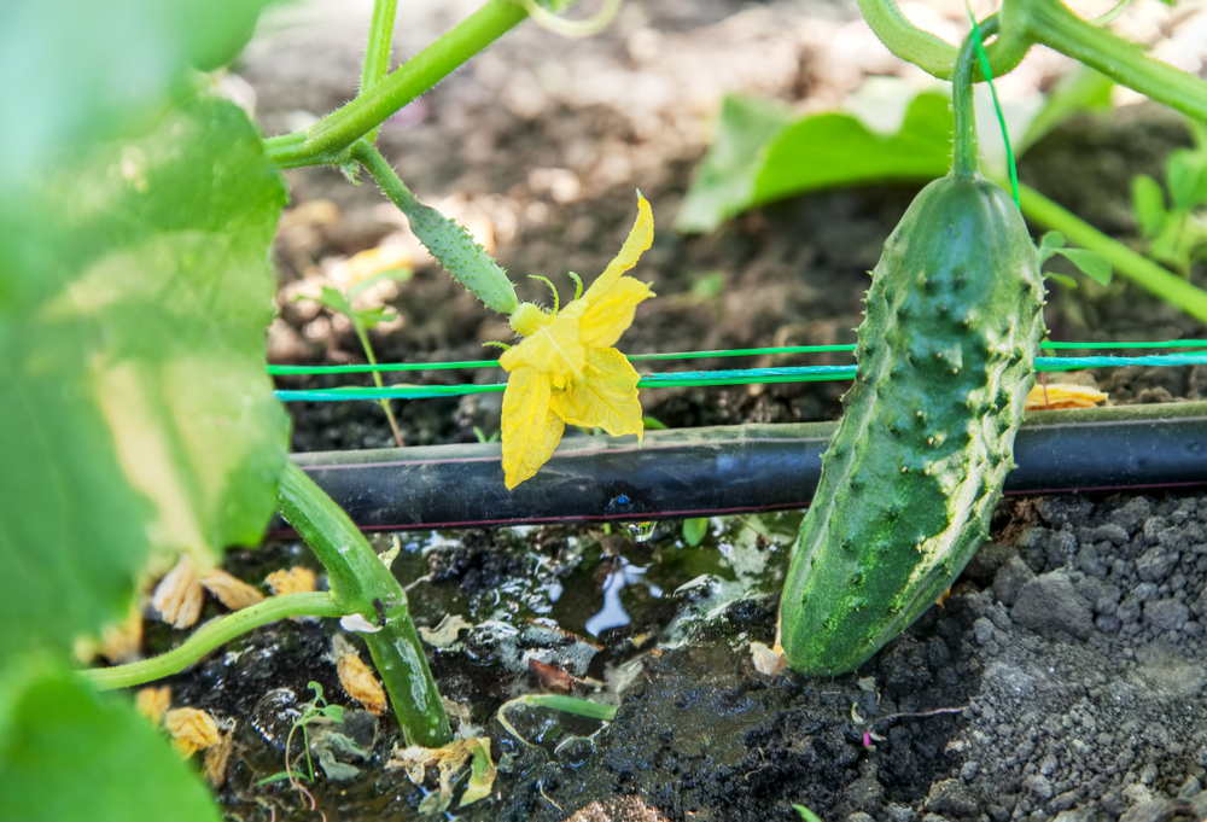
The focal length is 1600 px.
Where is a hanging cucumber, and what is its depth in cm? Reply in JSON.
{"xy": [920, 414], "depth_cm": 28.4}
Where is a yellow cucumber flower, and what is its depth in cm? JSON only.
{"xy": [573, 365], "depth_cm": 27.0}
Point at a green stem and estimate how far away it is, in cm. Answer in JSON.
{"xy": [365, 600], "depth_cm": 29.4}
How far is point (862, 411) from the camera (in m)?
0.296
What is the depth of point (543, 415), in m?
0.279
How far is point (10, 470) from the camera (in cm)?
22.4
